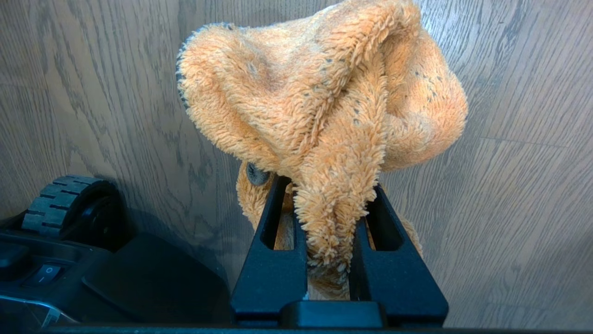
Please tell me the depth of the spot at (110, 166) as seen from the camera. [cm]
46.9 cm.
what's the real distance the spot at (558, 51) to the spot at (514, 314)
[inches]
18.8 in.
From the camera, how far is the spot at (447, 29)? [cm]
34.6 cm.
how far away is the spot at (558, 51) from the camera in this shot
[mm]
353 mm.
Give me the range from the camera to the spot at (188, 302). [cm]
41.7 cm.
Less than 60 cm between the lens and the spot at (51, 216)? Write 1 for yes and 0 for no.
1
